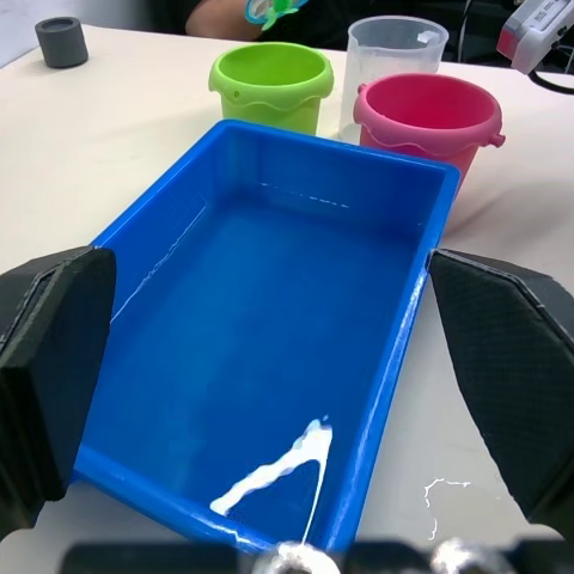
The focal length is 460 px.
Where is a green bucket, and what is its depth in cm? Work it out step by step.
Position in the image: (294, 68)
Opposite edges: (212, 71), (328, 94)
Apparent size = sqrt((328 - 212)^2 + (94 - 71)^2) = 118 px
Physical size ≈ 10.3 cm
Depth = focal length * physical size / apparent size = 460 * 10.3 / 118 = 40.2 cm
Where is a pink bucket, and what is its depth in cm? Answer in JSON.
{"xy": [429, 116], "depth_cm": 39.3}
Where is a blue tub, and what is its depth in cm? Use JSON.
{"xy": [273, 256], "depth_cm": 32.7}
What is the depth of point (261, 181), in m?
0.378
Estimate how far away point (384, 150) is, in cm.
34.0
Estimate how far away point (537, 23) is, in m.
0.267
